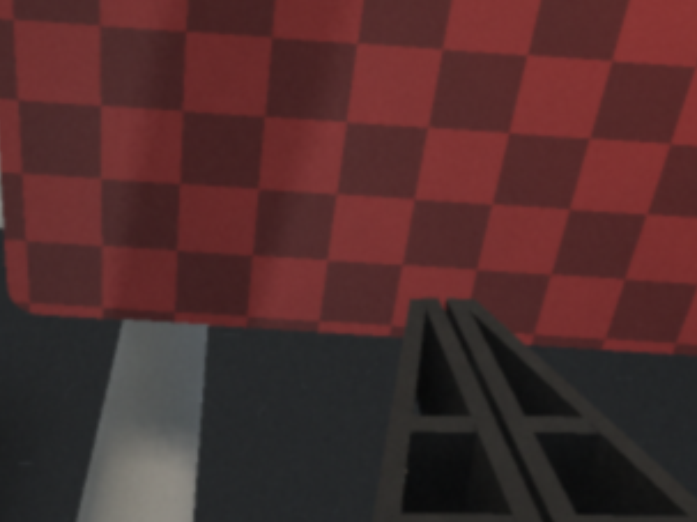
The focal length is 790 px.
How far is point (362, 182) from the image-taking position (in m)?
0.39

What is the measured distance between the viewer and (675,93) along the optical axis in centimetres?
38.5

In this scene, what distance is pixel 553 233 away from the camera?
0.42 m

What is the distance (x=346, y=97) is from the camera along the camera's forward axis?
1.205 feet

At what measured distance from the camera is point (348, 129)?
0.38 m

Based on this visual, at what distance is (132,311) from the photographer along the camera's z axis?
42.0cm

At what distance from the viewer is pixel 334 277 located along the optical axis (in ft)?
1.38

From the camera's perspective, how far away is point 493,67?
368 millimetres
